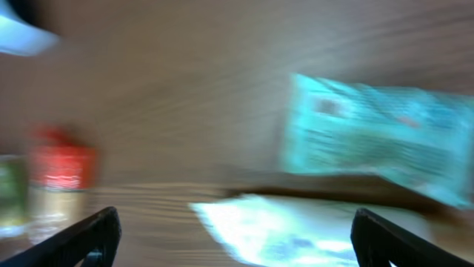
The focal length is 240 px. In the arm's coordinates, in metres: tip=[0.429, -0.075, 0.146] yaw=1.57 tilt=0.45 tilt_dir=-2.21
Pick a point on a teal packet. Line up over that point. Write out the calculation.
Teal packet: at (378, 137)
Spot straight below the gripper: (291, 144)
Offset right in the image ≈ 0.073 m
Offset up in the image ≈ 0.012 m
Image right, in the arm's axes = (cos(yaw), sin(yaw)) = (cos(1.57), sin(1.57)) = (0.001, 1.000)
Image up, in the arm's axes = (-sin(yaw), cos(yaw)) = (-1.000, 0.001)
Move = offset right * image right + offset up * image up = 0.073 * (0.001, 1.000) + 0.012 * (-1.000, 0.001) = (-0.012, 0.073) m
Goal = tip + move = (0.429, -0.075) + (-0.012, 0.073) = (0.417, -0.002) m
Distance to move = sqrt((-0.012)^2 + 0.073^2) = 0.074 m
Lined up before the move (within 0.02 m)? 0.074 >= 0.02, so no
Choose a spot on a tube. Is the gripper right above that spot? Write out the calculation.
Tube: at (296, 230)
Spot straight below the gripper: (291, 144)
Offset right in the image ≈ 0.011 m
Offset up in the image ≈ -0.076 m
Image right, in the arm's axes = (cos(yaw), sin(yaw)) = (cos(1.57), sin(1.57)) = (0.001, 1.000)
Image up, in the arm's axes = (-sin(yaw), cos(yaw)) = (-1.000, 0.001)
Move = offset right * image right + offset up * image up = 0.011 * (0.001, 1.000) + (-0.076) * (-1.000, 0.001) = (0.076, 0.011) m
Goal = tip + move = (0.429, -0.075) + (0.076, 0.011) = (0.505, -0.064) m
Distance to move = sqrt(0.076^2 + 0.011^2) = 0.077 m
Lined up (within 0.02 m)? 0.077 >= 0.02, so no
